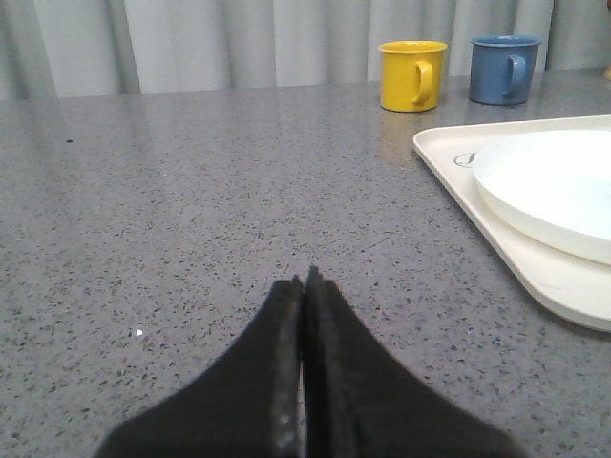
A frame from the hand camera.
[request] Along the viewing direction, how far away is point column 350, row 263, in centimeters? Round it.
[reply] 27 cm
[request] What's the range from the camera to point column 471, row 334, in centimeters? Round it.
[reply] 21 cm
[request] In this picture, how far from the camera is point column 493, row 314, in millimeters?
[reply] 224 mm
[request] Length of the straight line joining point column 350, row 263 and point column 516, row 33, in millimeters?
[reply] 597 mm
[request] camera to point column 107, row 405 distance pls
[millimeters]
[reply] 188 mm
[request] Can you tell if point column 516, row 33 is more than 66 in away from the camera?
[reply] no
